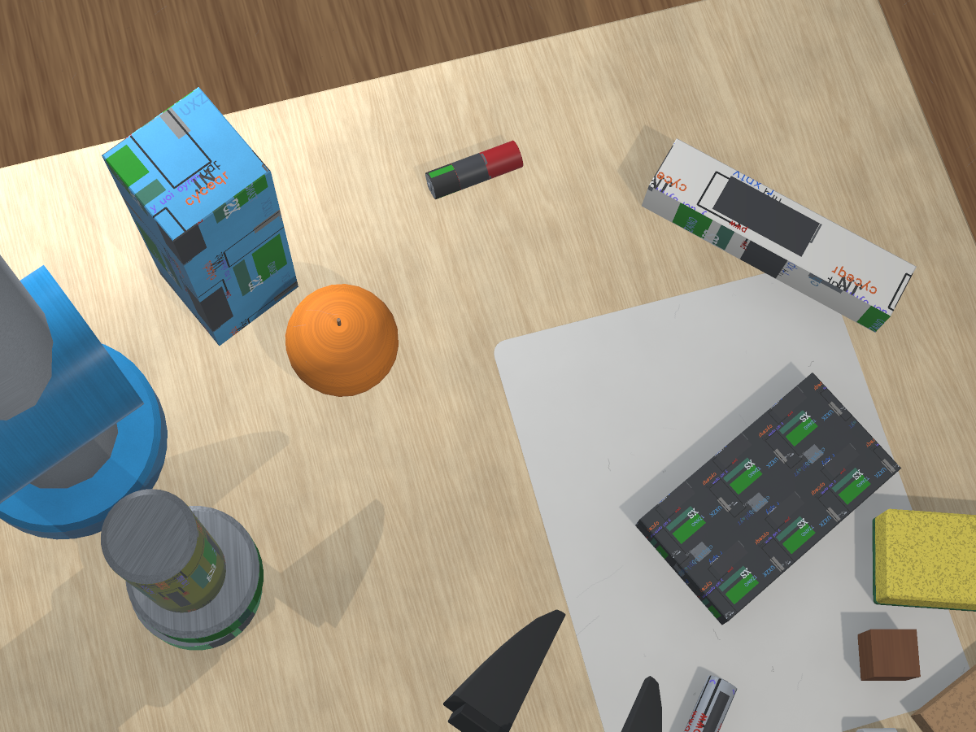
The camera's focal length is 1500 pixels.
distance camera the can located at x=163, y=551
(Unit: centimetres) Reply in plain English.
As far as I can tell, the can located at x=163, y=551 is 82.1 centimetres from the camera.
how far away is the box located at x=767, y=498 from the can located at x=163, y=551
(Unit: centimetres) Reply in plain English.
distance from the can located at x=163, y=551 to the box located at x=767, y=498 is roughly 42.3 centimetres
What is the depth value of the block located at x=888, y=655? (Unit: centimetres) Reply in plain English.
The block located at x=888, y=655 has a depth from the camera of 99.3 centimetres.
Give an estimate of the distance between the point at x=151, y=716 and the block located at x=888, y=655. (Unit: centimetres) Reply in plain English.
From the point at x=151, y=716 to the block located at x=888, y=655 it is 49.1 centimetres.
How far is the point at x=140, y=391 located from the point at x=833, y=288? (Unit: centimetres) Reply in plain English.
The distance of the point at x=140, y=391 from the point at x=833, y=288 is about 48.9 centimetres.
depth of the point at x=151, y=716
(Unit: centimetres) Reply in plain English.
The point at x=151, y=716 is at a depth of 99.4 centimetres.
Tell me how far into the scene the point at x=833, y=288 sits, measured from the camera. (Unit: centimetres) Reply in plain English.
Along the camera's viewing axis, the point at x=833, y=288 is 106.3 centimetres out.
